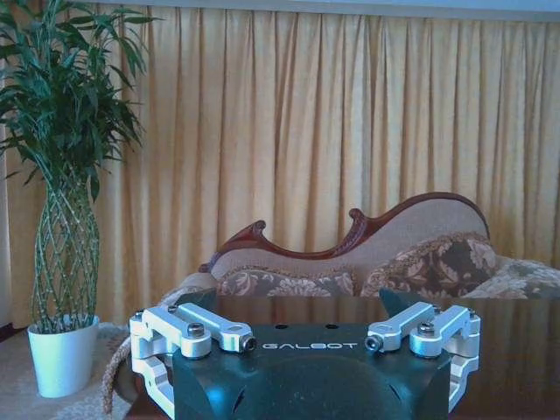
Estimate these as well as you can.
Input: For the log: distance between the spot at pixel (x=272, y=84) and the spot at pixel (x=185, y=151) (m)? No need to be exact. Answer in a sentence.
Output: The spot at pixel (x=185, y=151) lies at a distance from the spot at pixel (x=272, y=84) of about 0.8 m.
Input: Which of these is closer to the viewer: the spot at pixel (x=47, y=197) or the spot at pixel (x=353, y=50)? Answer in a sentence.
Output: Of the spot at pixel (x=47, y=197) and the spot at pixel (x=353, y=50), the lower depth value goes to the spot at pixel (x=47, y=197).
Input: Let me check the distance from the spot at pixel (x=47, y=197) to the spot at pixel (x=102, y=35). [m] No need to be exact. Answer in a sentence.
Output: The actual distance between the spot at pixel (x=47, y=197) and the spot at pixel (x=102, y=35) is close to 0.9 m.
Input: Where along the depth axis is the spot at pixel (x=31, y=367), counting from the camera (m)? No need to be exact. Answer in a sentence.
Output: The picture puts the spot at pixel (x=31, y=367) at a depth of 2.0 m.
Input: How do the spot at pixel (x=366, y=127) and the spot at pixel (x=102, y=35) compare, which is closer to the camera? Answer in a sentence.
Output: In this photo, of the spot at pixel (x=366, y=127) and the spot at pixel (x=102, y=35), the one closer to the camera is the spot at pixel (x=102, y=35).
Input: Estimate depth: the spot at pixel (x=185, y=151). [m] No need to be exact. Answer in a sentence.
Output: The depth at the spot at pixel (x=185, y=151) is 2.5 m.
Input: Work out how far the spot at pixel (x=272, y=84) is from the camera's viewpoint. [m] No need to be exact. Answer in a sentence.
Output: The range from the camera to the spot at pixel (x=272, y=84) is 2.5 m.
